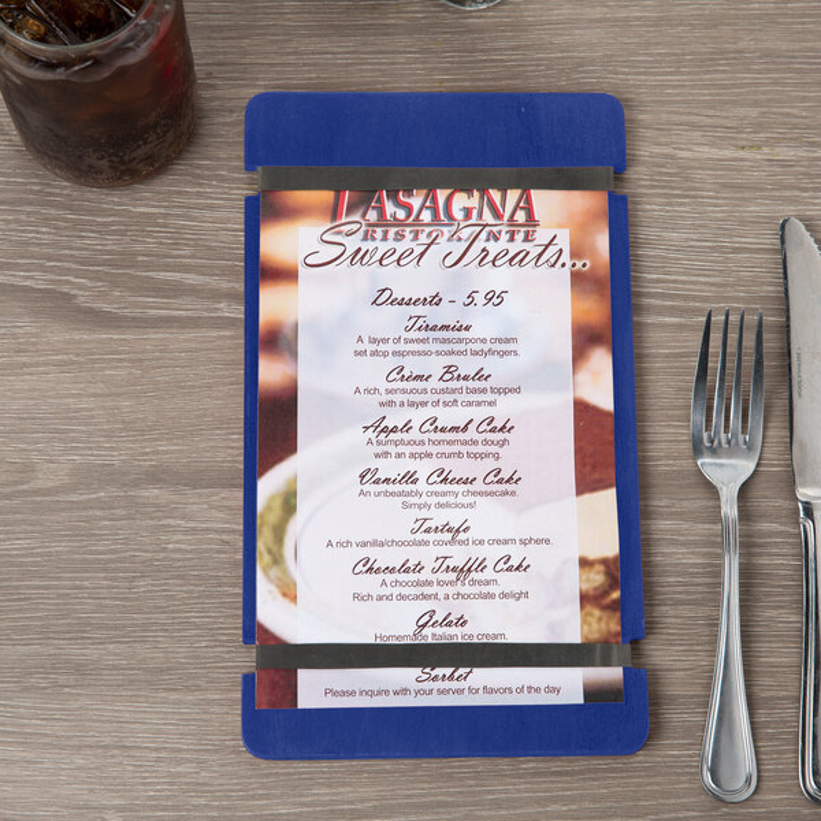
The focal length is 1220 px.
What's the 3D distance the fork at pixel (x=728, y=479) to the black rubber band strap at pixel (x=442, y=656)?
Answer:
13.3 centimetres
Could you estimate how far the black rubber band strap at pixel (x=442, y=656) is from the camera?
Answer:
47.4 centimetres
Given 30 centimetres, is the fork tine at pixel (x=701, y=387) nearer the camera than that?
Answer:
Nope
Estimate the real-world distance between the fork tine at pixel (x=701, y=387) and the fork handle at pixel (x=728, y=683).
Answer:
11.6 centimetres
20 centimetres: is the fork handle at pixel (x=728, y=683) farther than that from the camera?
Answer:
Yep
